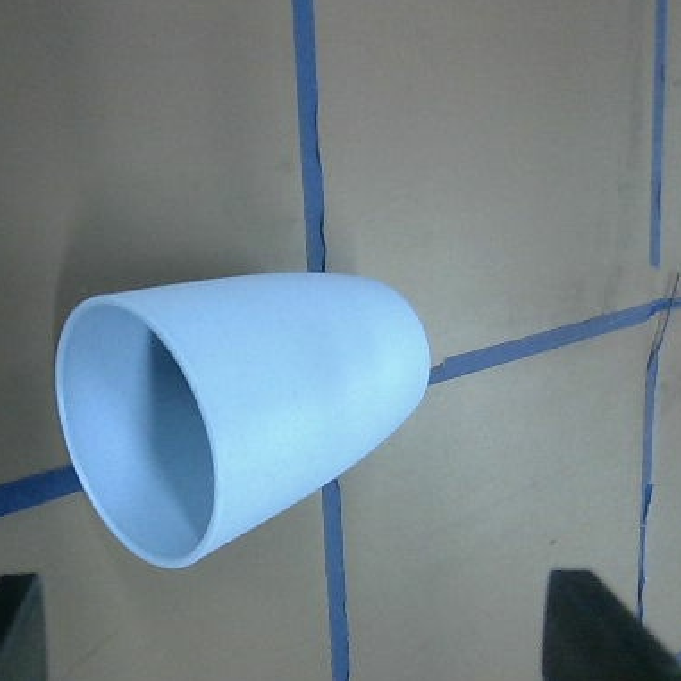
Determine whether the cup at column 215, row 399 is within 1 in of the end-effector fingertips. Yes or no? No.
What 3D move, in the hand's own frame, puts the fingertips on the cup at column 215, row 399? 0.7 in to the left / 1.0 in up / 2.1 in forward.
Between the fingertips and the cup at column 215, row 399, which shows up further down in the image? The fingertips.
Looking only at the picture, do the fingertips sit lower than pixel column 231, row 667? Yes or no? No.
